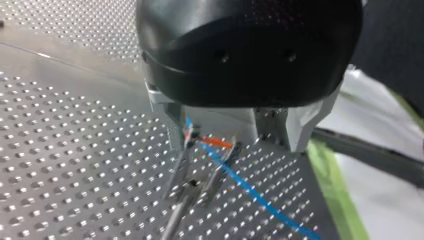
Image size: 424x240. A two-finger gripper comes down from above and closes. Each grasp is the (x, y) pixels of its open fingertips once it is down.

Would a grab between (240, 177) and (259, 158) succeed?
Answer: No

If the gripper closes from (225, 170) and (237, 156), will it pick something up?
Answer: No

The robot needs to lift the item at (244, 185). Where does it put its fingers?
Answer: [[236, 194], [247, 180]]

